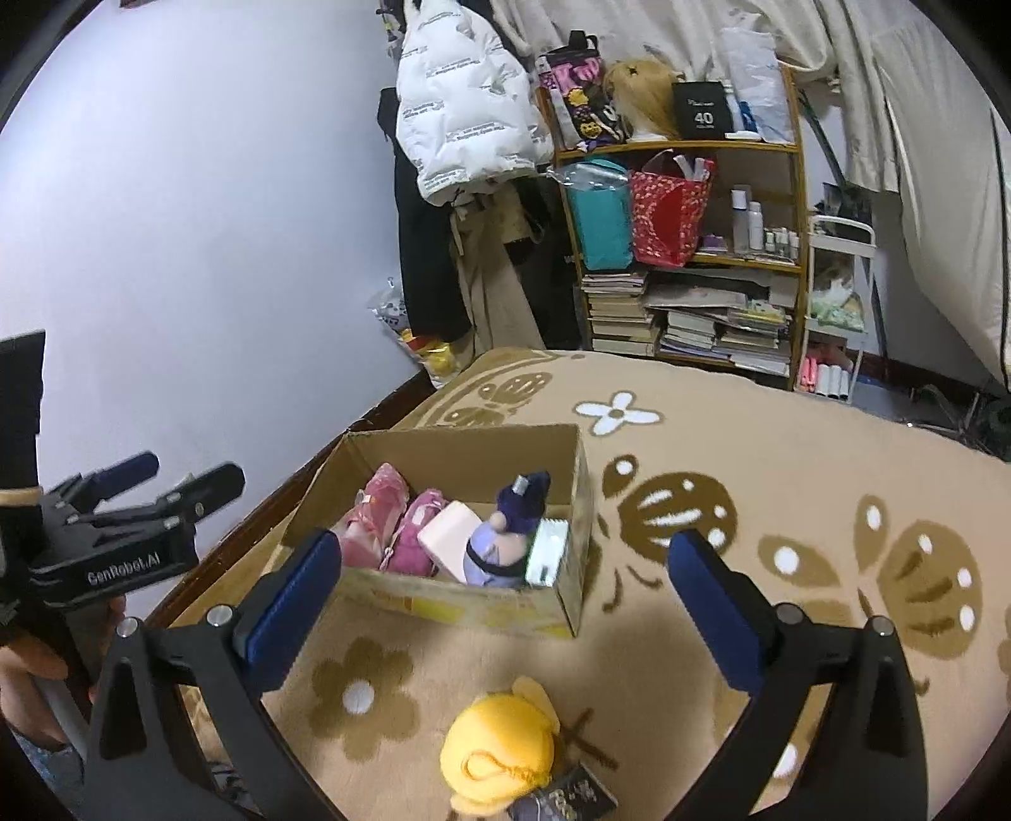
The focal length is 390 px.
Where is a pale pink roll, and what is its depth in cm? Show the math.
Position in the image: (449, 540)
Edges: (435, 563), (482, 520)
Apparent size = √((482 − 435)² + (563 − 520)²) = 64 px
True size ≈ 5.4 cm
Depth = focal length × true size / apparent size = 390 × 5.4 / 64 = 32.9 cm
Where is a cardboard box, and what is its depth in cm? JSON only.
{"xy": [579, 499], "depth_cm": 27.5}
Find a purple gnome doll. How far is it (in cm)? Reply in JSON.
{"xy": [512, 525], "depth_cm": 26.2}
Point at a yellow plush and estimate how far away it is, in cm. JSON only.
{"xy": [503, 749], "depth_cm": 18.6}
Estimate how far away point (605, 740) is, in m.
0.205
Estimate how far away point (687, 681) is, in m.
0.222
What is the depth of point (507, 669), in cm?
27.1
